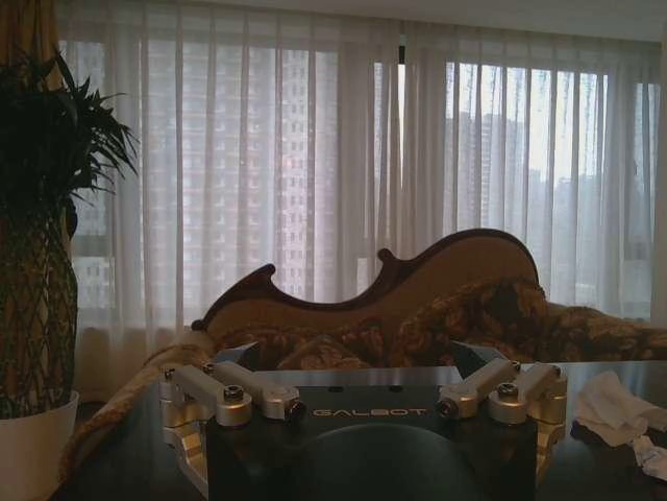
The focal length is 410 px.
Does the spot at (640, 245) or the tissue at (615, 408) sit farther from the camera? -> spot at (640, 245)
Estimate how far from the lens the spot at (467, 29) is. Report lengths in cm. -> 261.1
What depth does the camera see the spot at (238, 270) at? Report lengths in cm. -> 242.9
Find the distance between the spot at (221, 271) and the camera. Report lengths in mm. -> 2426
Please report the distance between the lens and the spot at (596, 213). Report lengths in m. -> 2.778
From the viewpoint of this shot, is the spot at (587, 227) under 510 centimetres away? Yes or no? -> Yes
